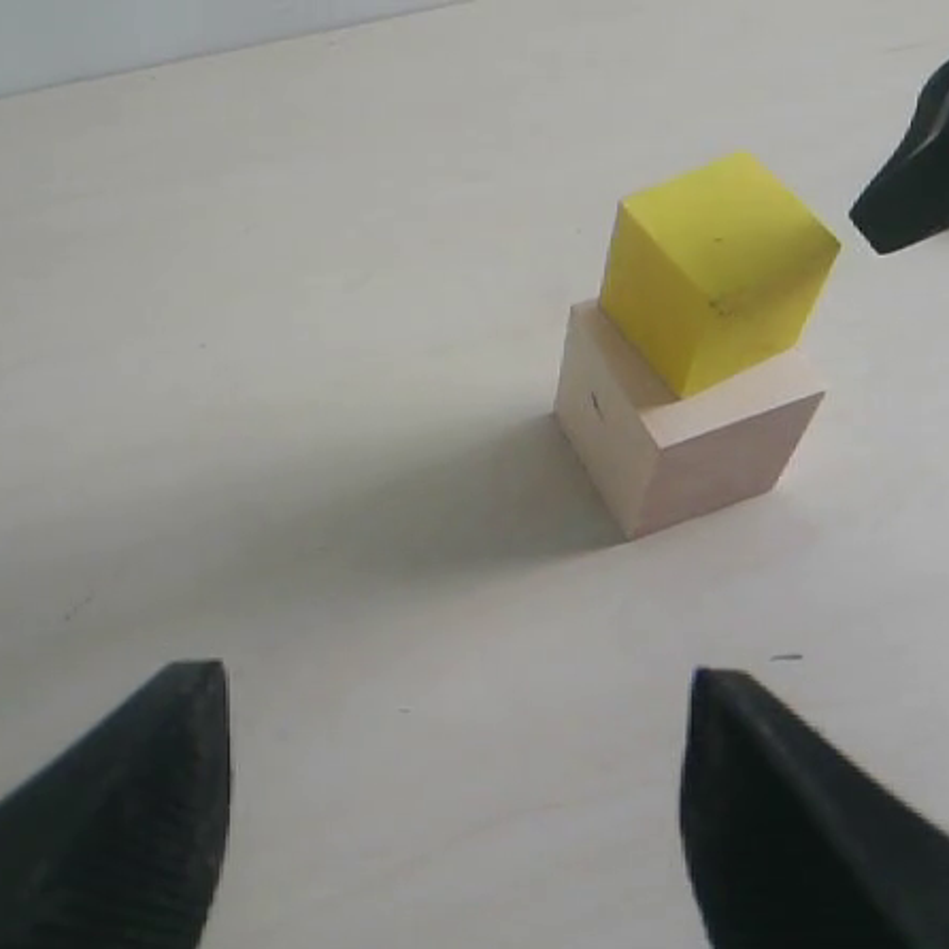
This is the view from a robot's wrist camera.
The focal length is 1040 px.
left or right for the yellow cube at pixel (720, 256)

right

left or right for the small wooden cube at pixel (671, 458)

right

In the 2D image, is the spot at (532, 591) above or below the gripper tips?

above

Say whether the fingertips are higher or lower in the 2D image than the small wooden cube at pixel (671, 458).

lower

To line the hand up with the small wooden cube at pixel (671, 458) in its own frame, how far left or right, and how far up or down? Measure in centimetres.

right by 8.5 cm, down by 7.4 cm

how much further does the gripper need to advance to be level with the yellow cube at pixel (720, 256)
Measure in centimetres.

approx. 28.4 cm

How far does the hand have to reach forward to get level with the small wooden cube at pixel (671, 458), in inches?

approx. 11.6 in

